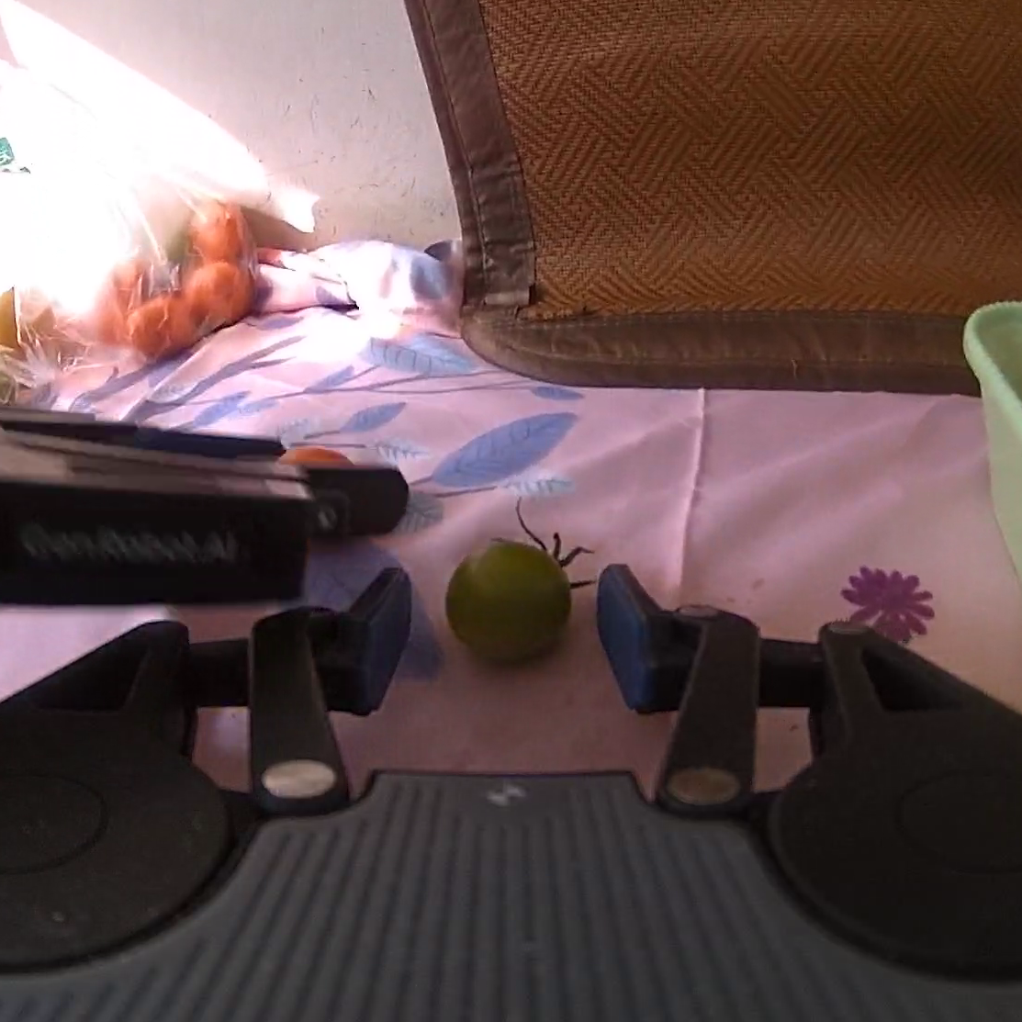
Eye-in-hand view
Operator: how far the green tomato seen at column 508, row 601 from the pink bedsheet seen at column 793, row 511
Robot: 9.2 centimeters
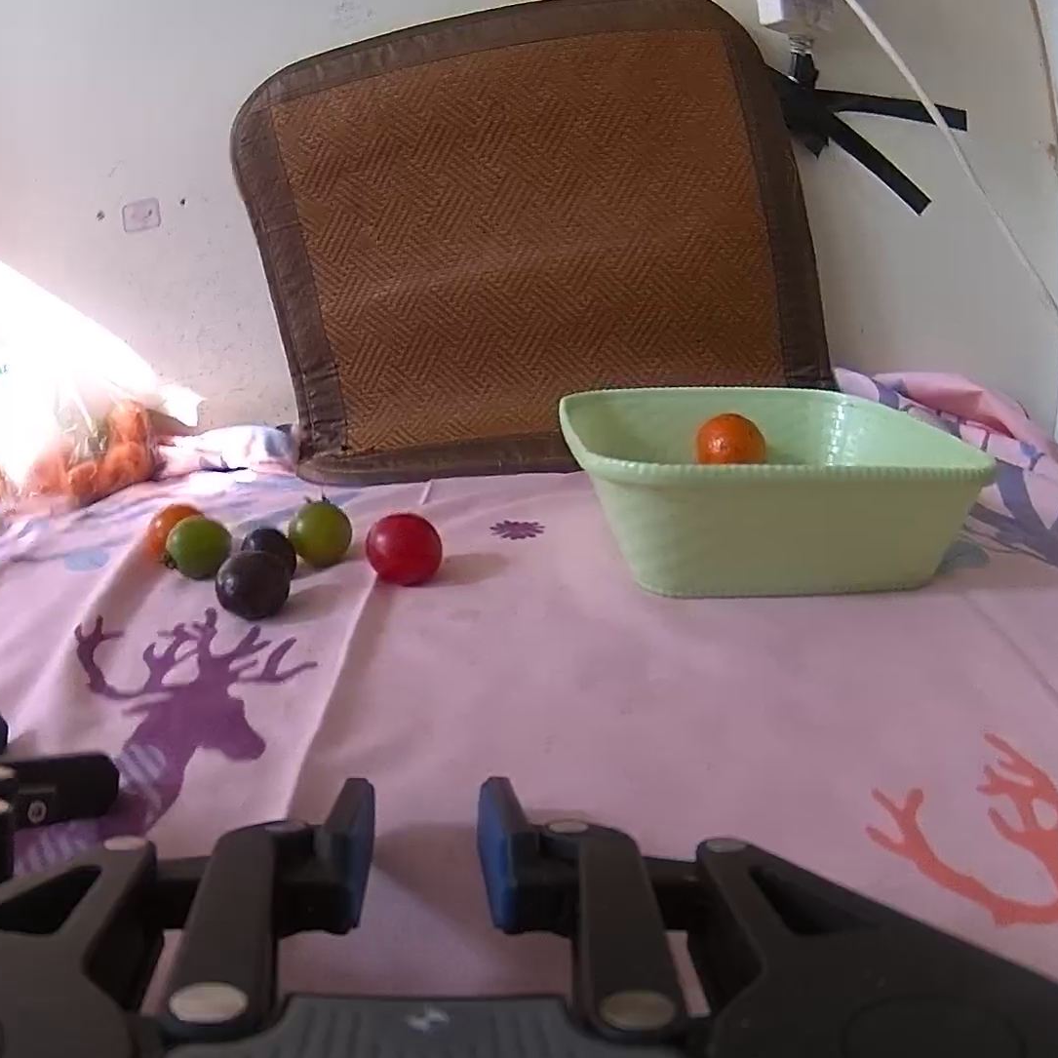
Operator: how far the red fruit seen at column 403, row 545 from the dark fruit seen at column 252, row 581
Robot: 6.1 centimeters
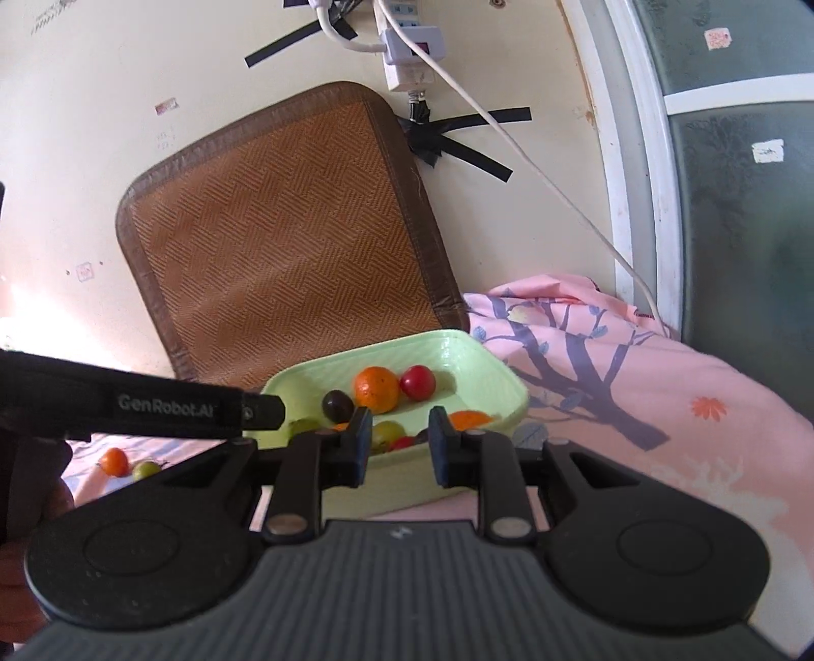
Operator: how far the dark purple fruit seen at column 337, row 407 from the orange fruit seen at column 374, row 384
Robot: 3.6 centimeters
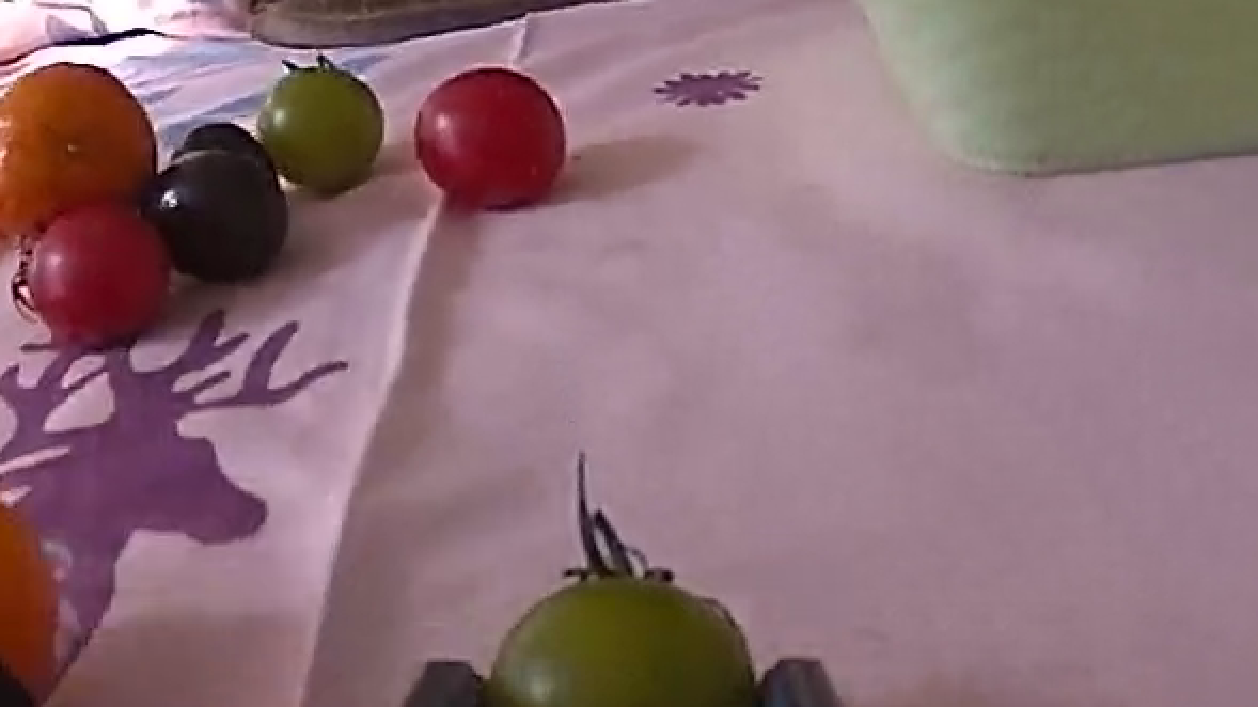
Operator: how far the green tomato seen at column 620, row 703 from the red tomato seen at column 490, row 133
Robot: 20.1 centimeters
